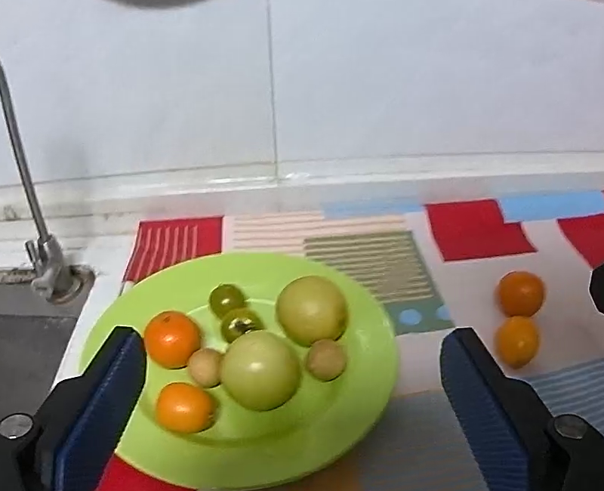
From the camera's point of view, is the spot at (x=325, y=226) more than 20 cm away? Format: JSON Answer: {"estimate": true}
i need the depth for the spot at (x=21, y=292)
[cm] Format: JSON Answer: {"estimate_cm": 40.3}
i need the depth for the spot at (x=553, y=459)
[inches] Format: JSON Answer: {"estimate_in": 2.8}
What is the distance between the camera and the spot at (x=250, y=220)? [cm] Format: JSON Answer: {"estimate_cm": 45.3}
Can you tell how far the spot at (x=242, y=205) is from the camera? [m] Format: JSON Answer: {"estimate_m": 0.461}
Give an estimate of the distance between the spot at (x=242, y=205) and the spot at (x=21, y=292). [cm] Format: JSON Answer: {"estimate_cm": 24.6}
